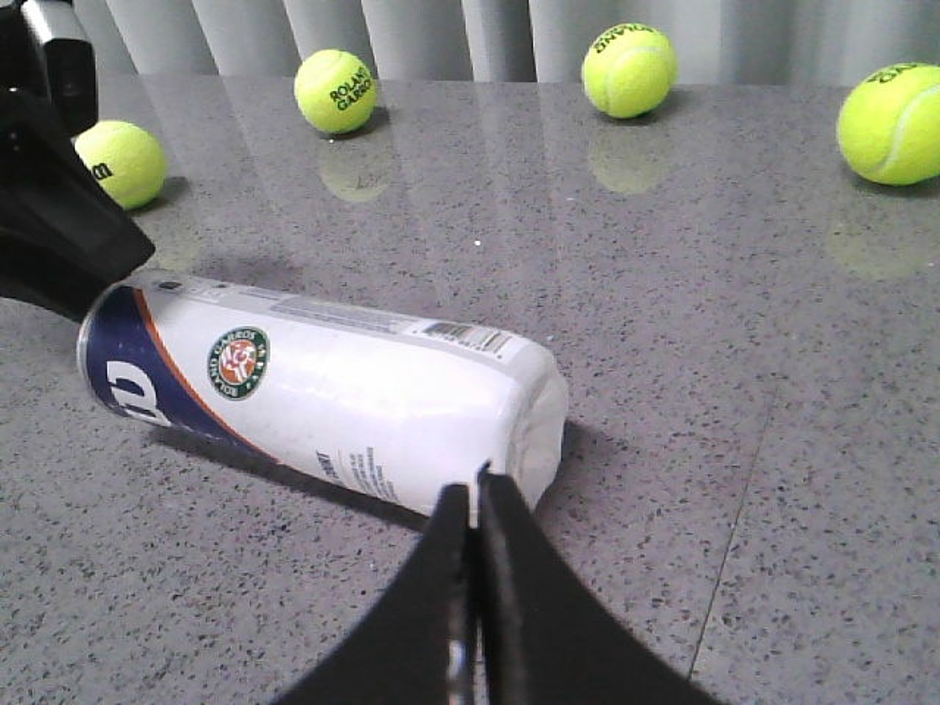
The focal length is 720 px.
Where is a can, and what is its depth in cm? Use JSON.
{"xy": [387, 404], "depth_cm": 24.9}
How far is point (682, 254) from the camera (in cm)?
40.5
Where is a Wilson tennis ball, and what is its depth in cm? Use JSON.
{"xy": [334, 87], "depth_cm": 59.3}
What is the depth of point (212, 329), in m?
0.290
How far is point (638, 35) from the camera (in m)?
0.513
